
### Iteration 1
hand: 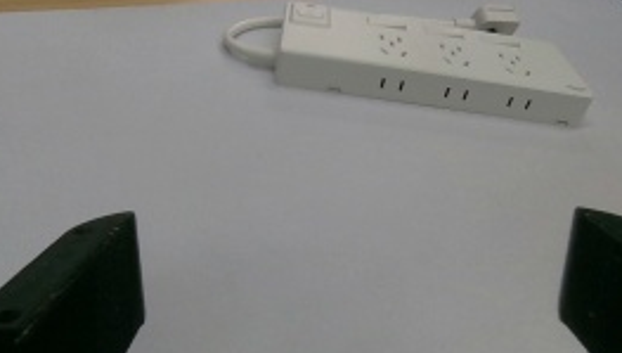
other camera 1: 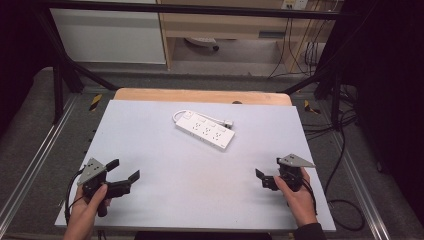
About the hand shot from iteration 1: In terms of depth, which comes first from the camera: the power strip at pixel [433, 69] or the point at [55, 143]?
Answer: the point at [55, 143]

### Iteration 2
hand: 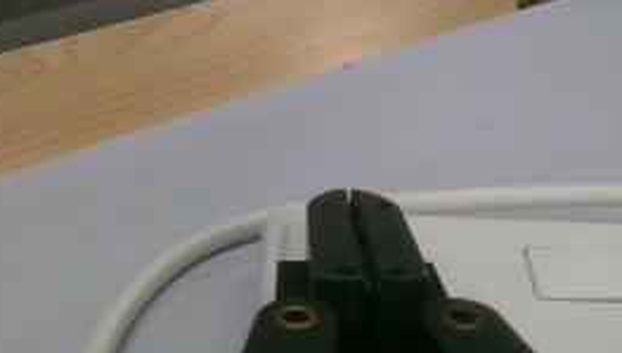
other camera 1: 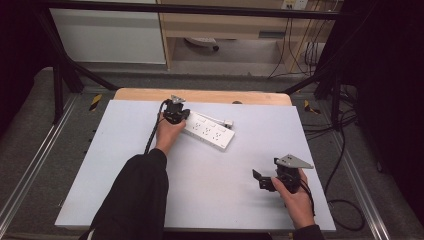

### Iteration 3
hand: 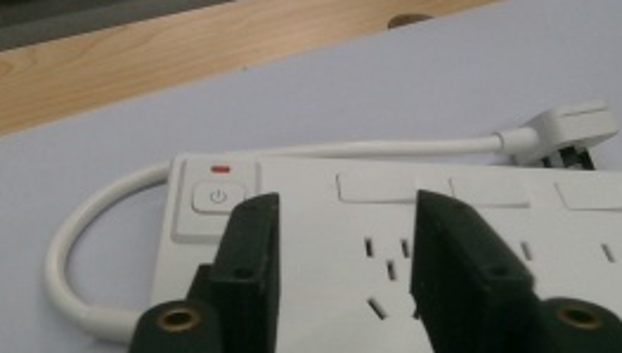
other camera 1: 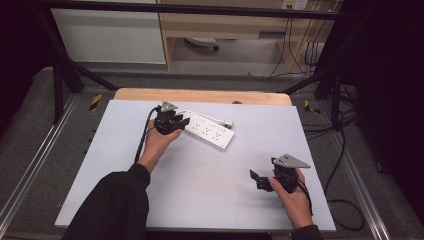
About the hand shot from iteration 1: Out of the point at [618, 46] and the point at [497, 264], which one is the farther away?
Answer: the point at [618, 46]
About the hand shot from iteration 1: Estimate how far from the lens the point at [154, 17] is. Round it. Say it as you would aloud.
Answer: forty centimetres
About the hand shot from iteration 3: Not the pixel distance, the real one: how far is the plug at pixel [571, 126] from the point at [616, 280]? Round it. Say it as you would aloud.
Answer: seven centimetres
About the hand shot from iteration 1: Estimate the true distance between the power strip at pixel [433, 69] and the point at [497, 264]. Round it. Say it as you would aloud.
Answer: fifteen centimetres
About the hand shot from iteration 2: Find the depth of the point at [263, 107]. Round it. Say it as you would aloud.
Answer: nineteen centimetres
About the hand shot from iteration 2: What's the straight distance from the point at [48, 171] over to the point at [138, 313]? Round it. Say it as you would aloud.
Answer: six centimetres
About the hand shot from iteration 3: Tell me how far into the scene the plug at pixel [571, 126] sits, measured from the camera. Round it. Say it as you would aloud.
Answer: twenty-two centimetres
